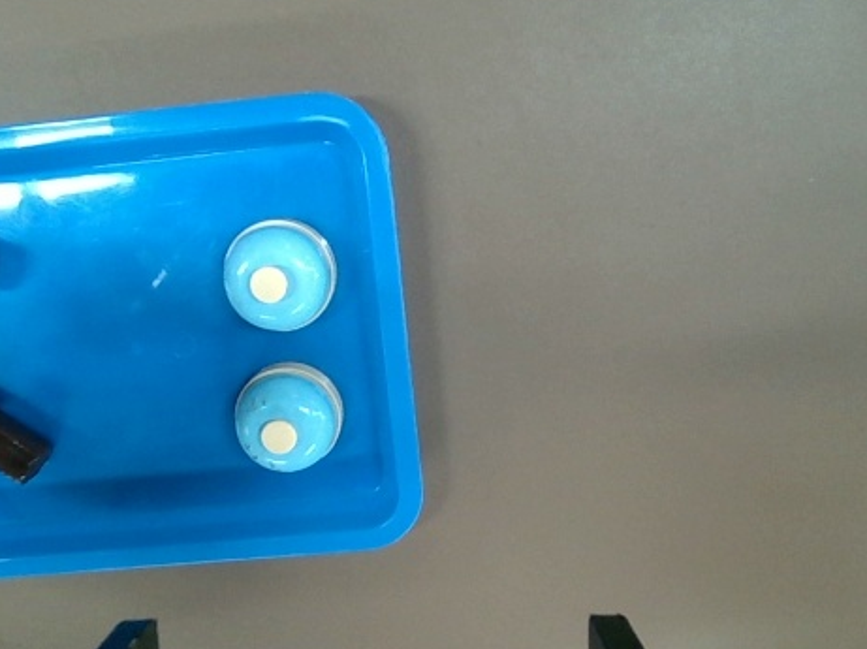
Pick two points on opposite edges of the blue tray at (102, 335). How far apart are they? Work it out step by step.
Actual size ≈ 26.1 cm
Edges: (90, 118), (137, 565)
Size in the image = √((137 - 90)² + (565 - 118)²) = 449 px
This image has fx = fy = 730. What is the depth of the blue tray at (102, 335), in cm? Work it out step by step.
Distance = focal length · actual size / size in the image = 730 · 26.1 / 449 = 42.4 cm
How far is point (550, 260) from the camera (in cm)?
42.5
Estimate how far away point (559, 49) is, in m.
0.396
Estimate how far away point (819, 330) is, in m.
0.433
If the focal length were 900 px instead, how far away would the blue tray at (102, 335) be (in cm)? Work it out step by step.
Distance = focal length · actual size / size in the image = 900 · 26.1 / 449 = 52.3 cm
